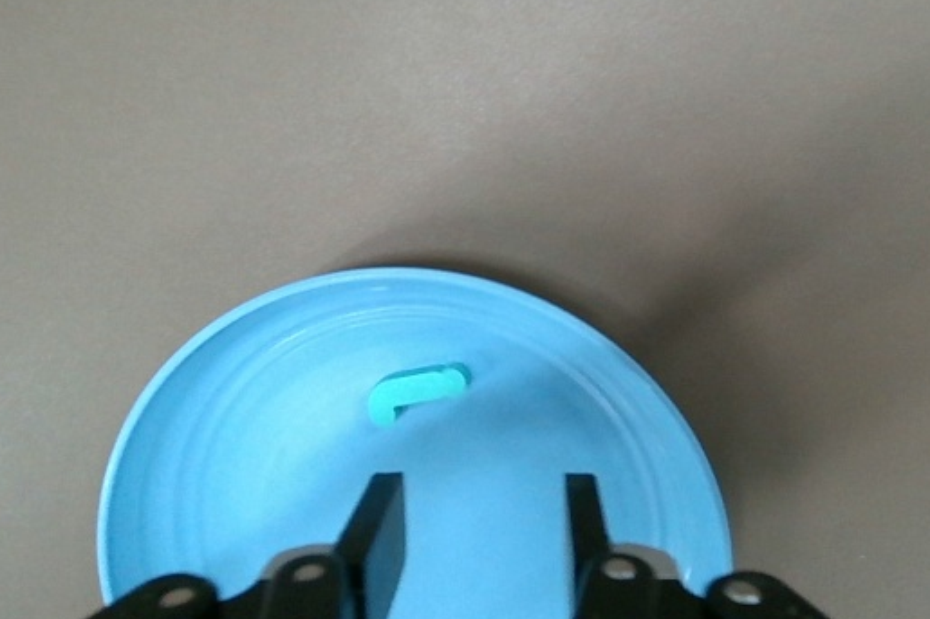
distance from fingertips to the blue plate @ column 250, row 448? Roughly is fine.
4 inches

